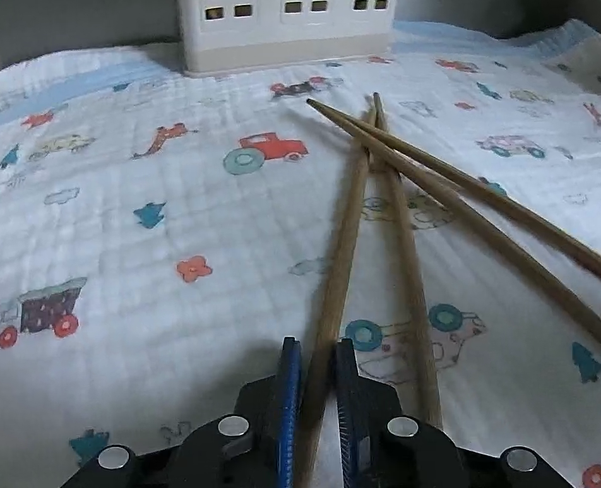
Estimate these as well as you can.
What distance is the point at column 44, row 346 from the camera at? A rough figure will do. The camera is separated from the point at column 44, row 346 by 5 inches.
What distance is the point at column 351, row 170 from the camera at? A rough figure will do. The camera is separated from the point at column 351, row 170 by 8 inches.
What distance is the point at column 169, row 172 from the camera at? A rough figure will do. The camera is separated from the point at column 169, row 172 by 8 inches.
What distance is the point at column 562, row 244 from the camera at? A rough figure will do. The camera is separated from the point at column 562, row 244 by 6 inches.
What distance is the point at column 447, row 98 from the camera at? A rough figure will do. The camera is separated from the point at column 447, row 98 by 11 inches.
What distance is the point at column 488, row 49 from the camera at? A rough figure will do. The camera is separated from the point at column 488, row 49 by 15 inches.
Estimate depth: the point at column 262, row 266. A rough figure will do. From the viewpoint of this photo, the point at column 262, row 266 is 6 inches away.
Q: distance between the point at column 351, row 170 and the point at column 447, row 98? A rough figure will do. The straight-line distance between the point at column 351, row 170 and the point at column 447, row 98 is 5 inches.
